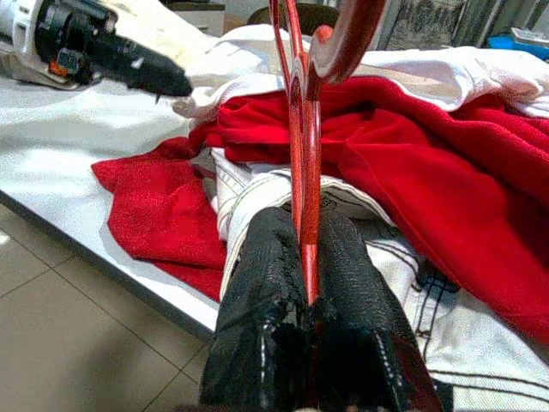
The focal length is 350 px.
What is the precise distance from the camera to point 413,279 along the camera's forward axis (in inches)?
7.27

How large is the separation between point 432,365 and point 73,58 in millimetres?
302

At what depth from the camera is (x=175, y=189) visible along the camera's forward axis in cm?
27.0

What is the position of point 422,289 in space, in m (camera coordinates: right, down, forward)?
(0.082, 0.048, 0.189)

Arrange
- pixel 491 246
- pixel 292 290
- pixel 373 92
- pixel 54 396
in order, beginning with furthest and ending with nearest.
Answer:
pixel 54 396 > pixel 373 92 > pixel 491 246 > pixel 292 290

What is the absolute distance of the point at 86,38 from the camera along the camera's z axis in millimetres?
250

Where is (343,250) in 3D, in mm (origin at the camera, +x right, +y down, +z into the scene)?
(14, 10, 71)

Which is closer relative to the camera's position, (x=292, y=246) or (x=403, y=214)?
(x=292, y=246)

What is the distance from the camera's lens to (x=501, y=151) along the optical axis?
177 mm

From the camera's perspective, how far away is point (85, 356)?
0.897 metres

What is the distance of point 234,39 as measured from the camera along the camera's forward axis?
0.983 feet

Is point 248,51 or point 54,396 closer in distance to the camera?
point 248,51

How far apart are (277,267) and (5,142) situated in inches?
14.05

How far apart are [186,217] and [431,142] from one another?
167 mm

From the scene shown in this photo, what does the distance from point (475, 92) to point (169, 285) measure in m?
0.216

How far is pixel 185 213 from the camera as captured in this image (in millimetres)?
248

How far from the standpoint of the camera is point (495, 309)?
0.531ft

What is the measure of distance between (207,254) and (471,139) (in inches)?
6.62

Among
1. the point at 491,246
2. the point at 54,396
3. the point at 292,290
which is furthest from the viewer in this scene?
the point at 54,396

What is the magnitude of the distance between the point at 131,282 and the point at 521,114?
27.4 cm

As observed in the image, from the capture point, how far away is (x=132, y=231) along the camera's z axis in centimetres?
23.0

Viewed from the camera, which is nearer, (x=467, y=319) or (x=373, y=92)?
(x=467, y=319)

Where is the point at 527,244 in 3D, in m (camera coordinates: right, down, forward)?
(0.120, 0.019, 0.161)
